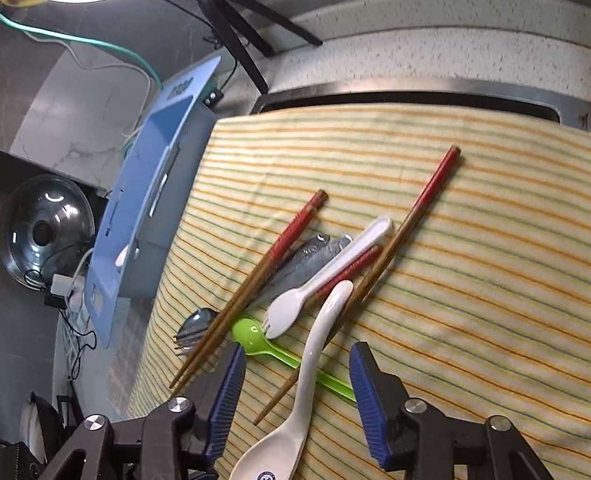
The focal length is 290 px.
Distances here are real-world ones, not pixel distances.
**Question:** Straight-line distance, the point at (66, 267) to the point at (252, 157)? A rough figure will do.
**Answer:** Roughly 68cm in a straight line.

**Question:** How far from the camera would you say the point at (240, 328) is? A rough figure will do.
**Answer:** Its depth is about 21cm.

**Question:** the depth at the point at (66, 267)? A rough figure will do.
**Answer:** About 61cm.

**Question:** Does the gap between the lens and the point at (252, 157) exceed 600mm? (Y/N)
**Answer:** N.

